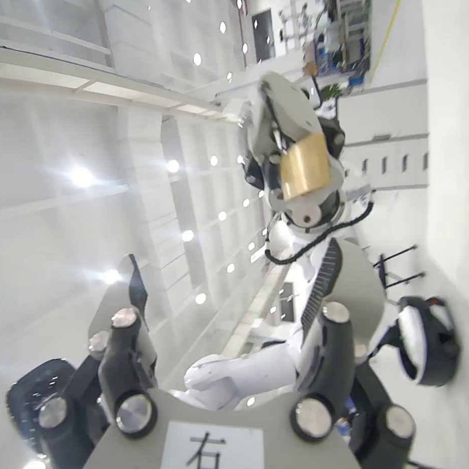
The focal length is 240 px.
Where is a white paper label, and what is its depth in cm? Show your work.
Position in the image: (199, 454)
Opposite edges: (163, 451), (263, 460)
Size in pixels = sqrt((263 - 163)^2 + (460 - 451)^2) = 100 px
Real size ≈ 2.5 cm
Distance from the camera = focal length * real size / size in pixels = 240 * 2.5 / 100 = 6.0 cm
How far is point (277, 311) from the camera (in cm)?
692.5
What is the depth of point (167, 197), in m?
4.55
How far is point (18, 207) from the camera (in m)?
2.81
